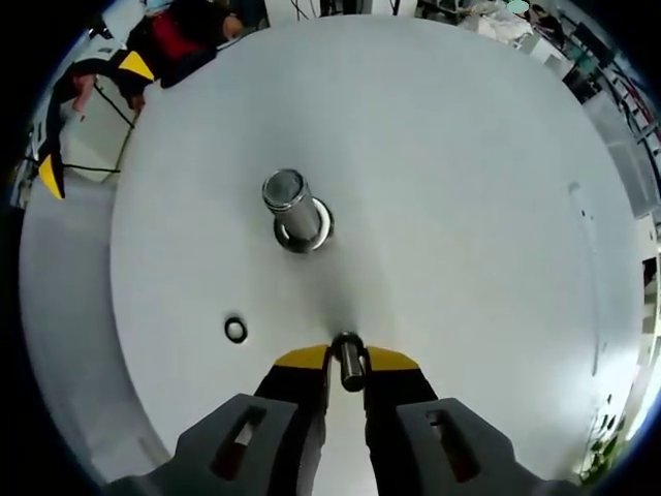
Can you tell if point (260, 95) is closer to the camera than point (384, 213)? no
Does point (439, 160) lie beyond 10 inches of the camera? no
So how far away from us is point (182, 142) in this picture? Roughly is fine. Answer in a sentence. I'd estimate 7 inches.
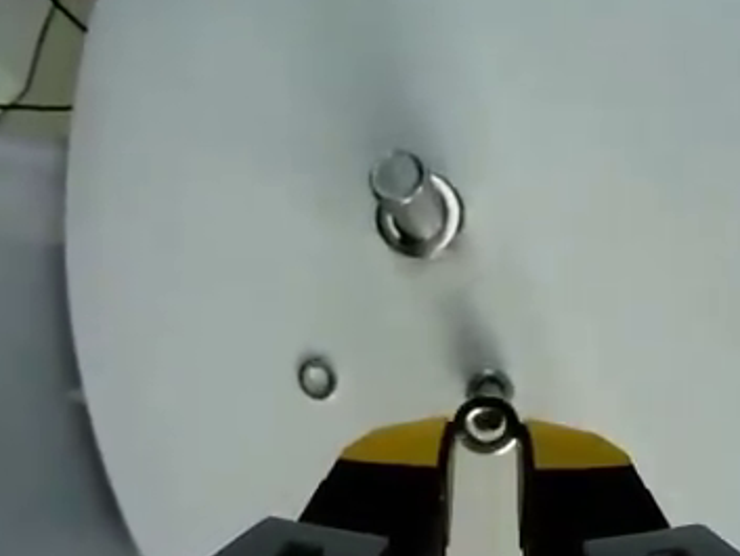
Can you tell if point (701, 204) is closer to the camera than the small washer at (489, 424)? no
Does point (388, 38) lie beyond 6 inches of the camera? yes
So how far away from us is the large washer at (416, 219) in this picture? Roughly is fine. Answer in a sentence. I'd estimate 6 inches.
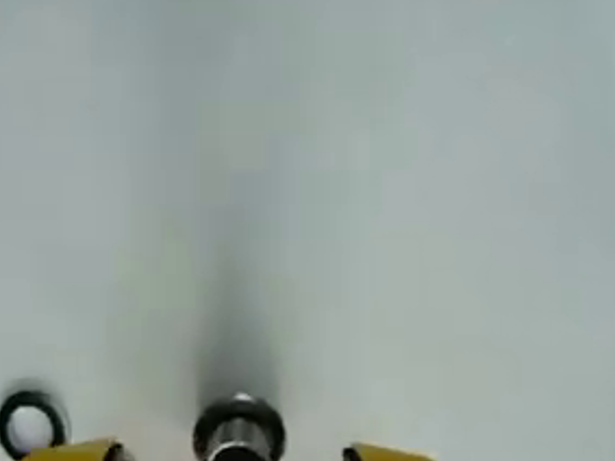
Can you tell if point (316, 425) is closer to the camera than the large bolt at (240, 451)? no
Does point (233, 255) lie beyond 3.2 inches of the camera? yes
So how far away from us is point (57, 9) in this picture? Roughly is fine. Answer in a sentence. I'd estimate 9 inches.
